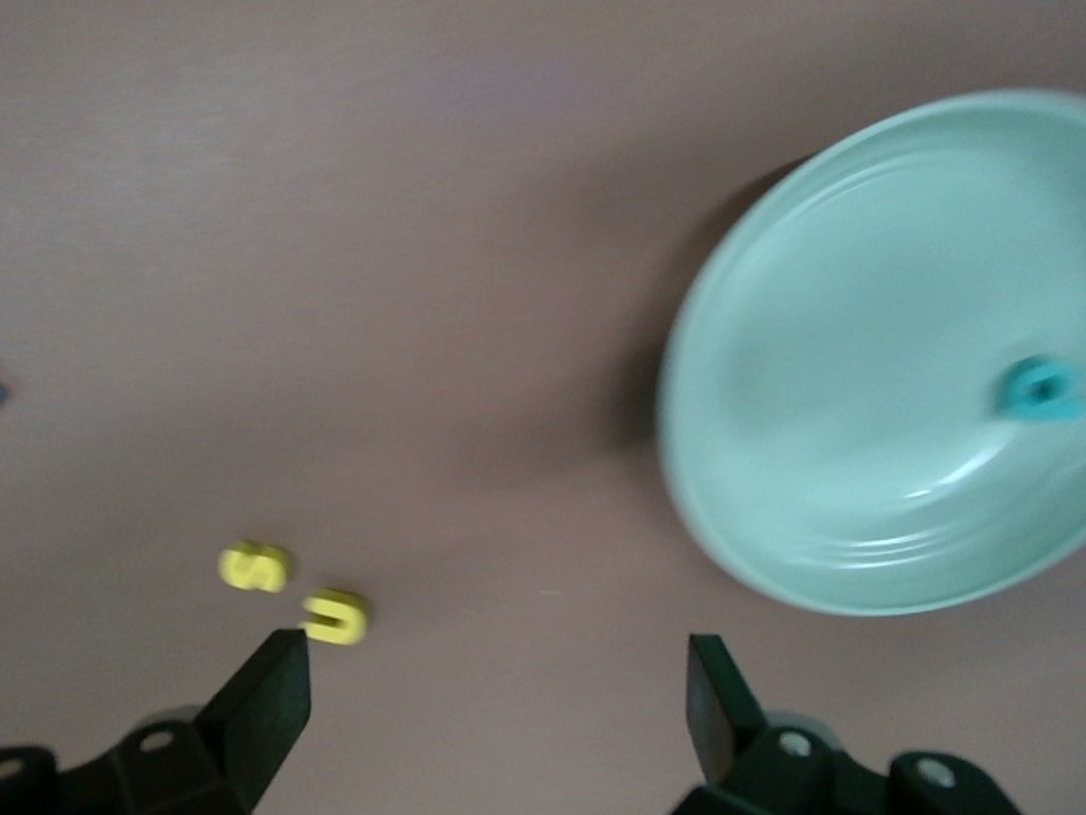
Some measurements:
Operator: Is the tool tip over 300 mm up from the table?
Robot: Nope
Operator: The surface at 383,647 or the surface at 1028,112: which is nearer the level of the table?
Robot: The surface at 383,647
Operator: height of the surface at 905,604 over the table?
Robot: 24 mm
